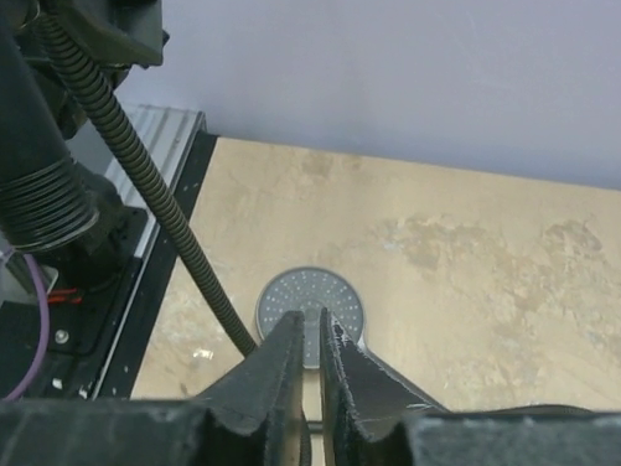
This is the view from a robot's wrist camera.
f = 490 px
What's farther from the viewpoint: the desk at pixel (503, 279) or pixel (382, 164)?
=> pixel (382, 164)
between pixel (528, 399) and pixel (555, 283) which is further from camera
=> pixel (555, 283)
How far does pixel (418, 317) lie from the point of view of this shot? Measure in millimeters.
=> about 557 mm
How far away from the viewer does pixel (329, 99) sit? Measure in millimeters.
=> about 686 mm
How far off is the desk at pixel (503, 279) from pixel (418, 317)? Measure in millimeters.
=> about 127 mm
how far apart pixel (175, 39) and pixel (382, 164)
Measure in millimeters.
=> about 323 mm
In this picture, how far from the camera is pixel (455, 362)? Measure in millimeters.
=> about 526 mm
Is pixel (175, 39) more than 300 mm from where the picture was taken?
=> yes
